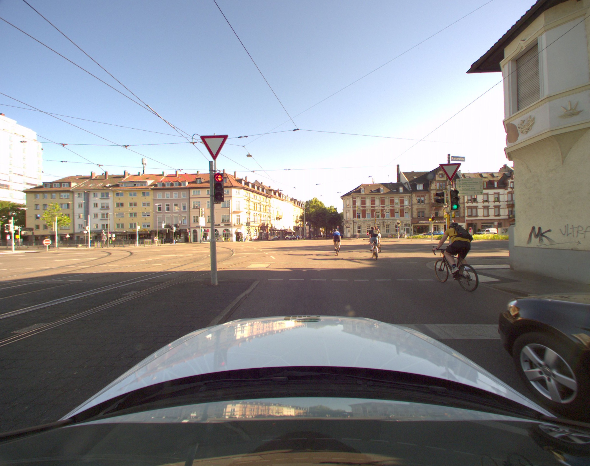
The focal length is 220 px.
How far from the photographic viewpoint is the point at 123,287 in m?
6.17

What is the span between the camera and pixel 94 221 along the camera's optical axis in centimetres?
5855

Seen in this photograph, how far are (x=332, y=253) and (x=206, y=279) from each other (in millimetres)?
9674

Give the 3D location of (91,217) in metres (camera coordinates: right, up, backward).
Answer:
(-55.12, 3.81, -58.65)

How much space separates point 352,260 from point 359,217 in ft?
177

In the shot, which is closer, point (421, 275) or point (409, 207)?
point (421, 275)

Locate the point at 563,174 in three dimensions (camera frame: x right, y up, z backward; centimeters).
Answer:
(731, 155, -611)

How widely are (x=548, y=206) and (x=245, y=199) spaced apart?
58995 millimetres

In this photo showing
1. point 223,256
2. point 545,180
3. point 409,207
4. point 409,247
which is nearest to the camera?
point 545,180

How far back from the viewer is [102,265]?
438 inches

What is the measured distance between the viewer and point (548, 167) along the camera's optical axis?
6.50m

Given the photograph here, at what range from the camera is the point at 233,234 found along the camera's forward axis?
190 feet

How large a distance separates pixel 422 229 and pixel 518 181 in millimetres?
58930

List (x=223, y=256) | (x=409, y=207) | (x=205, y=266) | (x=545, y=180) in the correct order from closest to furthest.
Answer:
(x=545, y=180)
(x=205, y=266)
(x=223, y=256)
(x=409, y=207)

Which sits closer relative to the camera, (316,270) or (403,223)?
(316,270)

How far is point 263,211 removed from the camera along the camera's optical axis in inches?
2803

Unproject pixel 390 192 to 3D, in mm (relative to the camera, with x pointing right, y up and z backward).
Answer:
(23855, 10137, -57486)

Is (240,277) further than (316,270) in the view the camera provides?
No

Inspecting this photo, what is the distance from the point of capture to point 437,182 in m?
56.6

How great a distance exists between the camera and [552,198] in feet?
21.0

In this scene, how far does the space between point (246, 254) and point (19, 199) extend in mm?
112838

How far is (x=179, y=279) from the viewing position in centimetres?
709

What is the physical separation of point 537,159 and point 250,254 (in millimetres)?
13936
